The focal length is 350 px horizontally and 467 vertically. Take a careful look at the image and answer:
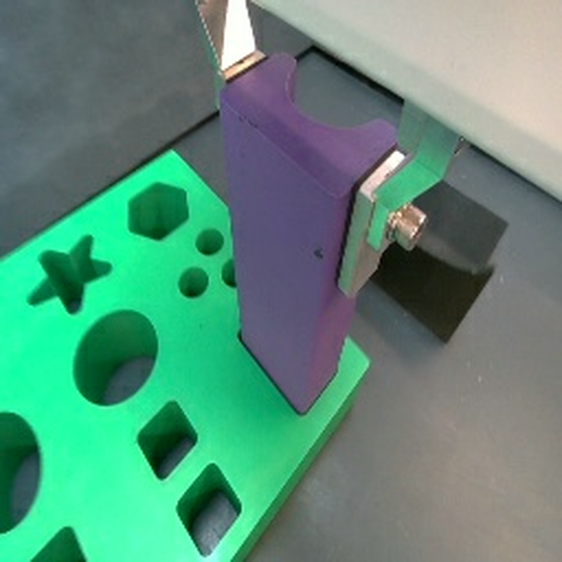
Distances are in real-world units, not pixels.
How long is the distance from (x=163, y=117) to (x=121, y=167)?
6.6 centimetres

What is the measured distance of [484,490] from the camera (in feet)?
0.80

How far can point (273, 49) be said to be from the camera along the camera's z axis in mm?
478

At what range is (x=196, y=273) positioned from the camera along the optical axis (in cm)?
26.4

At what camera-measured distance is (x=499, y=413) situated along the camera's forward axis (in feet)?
0.90

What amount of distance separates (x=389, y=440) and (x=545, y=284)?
21.6cm

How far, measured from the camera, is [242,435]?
20.5 centimetres

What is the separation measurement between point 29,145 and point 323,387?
1.023 ft

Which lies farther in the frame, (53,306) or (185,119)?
(185,119)

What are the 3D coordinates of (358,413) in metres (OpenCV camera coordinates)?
(0.066, 0.076, 0.267)

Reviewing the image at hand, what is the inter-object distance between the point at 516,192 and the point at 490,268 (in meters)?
0.21

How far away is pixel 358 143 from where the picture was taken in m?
0.12

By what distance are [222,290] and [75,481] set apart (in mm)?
124

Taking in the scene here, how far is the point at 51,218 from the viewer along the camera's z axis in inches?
12.87

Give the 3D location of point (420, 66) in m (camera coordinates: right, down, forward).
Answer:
(0.028, -0.031, 0.065)

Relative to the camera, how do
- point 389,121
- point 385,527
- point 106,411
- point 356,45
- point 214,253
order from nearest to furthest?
point 356,45 < point 106,411 < point 385,527 < point 214,253 < point 389,121

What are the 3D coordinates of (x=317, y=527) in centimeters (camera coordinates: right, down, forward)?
(2.9, 12.3, 22.9)

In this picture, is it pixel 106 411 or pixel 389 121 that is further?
pixel 389 121

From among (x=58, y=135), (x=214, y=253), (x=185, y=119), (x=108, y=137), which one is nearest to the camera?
(x=214, y=253)

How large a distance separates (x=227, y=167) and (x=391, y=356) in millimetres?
206

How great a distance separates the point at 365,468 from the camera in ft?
0.81

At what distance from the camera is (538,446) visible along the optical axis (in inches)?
10.33
